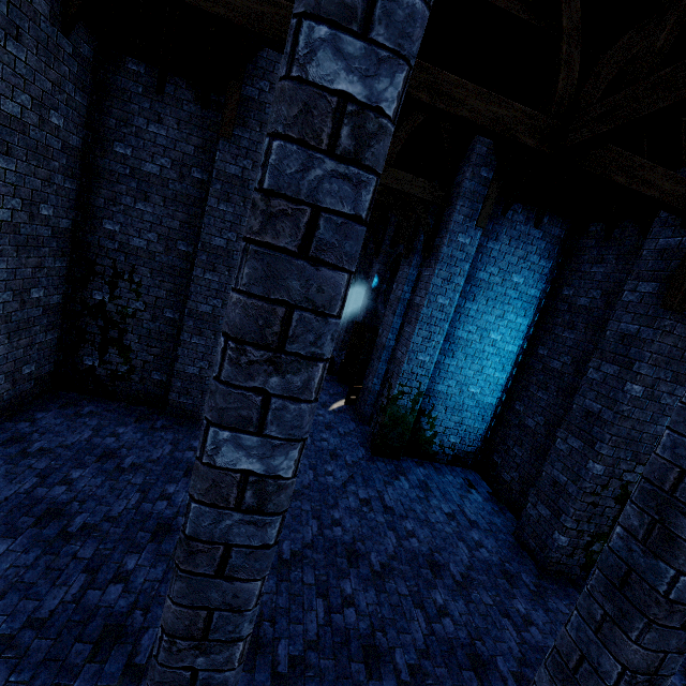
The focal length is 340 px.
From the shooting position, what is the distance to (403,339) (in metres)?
8.98

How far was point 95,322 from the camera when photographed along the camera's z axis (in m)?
7.71

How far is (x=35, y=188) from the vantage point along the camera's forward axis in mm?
5867

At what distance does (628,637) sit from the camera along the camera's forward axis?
7.82ft

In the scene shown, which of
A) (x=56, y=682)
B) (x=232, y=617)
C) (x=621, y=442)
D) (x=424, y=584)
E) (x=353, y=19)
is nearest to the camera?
(x=353, y=19)

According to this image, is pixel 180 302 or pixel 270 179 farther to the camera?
pixel 180 302

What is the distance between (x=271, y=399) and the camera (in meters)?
1.53

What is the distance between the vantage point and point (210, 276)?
752 centimetres

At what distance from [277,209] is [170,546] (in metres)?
5.41

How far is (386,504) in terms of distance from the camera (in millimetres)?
7328

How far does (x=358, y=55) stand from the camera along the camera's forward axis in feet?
4.15

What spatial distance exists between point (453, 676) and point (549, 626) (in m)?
2.24

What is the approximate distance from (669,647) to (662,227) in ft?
21.2

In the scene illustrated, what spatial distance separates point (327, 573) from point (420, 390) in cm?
484

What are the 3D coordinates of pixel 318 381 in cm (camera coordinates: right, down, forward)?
(-11, 17, 157)

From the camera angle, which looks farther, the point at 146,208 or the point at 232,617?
the point at 146,208

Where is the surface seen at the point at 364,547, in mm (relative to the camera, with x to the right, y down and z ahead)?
(381, 3542, 5949)

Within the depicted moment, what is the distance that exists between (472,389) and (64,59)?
10821 millimetres

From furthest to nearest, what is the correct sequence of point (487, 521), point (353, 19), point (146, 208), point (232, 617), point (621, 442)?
point (487, 521), point (146, 208), point (621, 442), point (232, 617), point (353, 19)

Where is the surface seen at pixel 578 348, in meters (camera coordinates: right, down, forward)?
(5.26, 0.13, 7.66)

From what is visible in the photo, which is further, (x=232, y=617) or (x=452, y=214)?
(x=452, y=214)

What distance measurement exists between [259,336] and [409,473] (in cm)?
838

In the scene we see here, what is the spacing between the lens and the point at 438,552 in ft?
20.8
